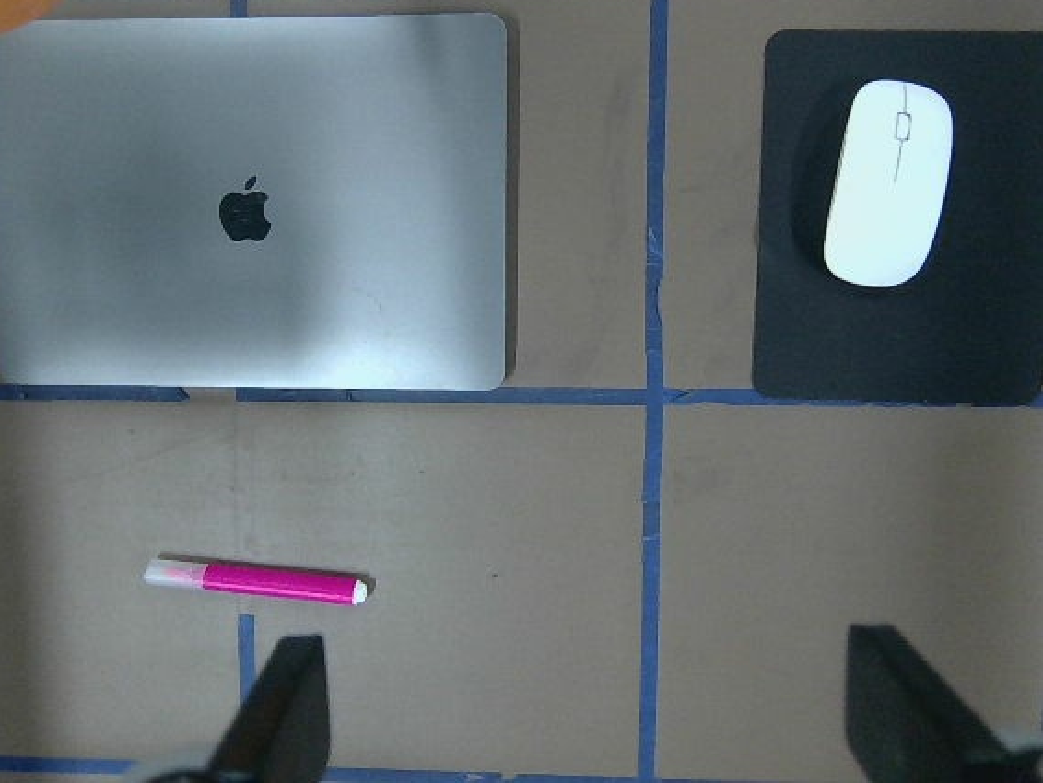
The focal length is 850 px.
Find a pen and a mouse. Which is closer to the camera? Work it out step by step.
Pen: pixel (255, 581), depth ≈ 51.2 cm
Mouse: pixel (887, 181), depth ≈ 45.9 cm
Depths: 45.9 < 51.2
Closer to the camera: mouse
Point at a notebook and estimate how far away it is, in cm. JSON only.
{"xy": [111, 266], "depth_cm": 50.2}
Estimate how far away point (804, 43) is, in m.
0.48
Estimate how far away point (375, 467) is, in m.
0.51
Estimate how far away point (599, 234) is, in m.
0.49
